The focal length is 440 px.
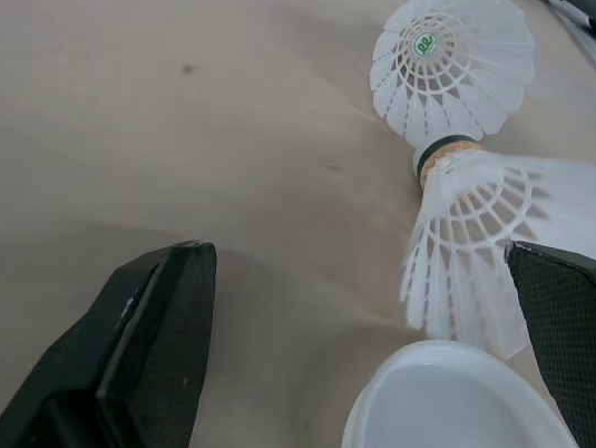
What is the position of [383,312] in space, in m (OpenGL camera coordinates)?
(0.024, -0.025, -0.123)

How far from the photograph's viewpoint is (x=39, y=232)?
9.2cm

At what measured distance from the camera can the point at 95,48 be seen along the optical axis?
0.128 meters

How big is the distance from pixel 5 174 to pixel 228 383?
0.214ft

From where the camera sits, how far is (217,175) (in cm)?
12.0

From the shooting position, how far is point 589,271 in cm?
7.1

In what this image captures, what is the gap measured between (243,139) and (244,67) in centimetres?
3.8

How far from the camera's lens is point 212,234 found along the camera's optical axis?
0.109 metres

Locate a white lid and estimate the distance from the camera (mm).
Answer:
(451, 418), 107 mm

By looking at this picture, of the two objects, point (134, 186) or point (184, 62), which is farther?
point (184, 62)

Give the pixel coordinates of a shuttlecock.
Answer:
(517, 234)

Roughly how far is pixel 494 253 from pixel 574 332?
5.2 centimetres

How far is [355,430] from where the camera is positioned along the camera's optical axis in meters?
0.093

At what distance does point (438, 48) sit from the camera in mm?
170

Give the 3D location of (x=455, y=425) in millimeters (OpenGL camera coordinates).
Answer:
(39, -49, -106)

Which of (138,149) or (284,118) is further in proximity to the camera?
(284,118)

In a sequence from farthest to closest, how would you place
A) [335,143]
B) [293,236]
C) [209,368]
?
[335,143] > [293,236] > [209,368]

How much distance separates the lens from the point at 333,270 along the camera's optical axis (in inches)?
4.74

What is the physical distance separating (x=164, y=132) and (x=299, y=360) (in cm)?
7.0
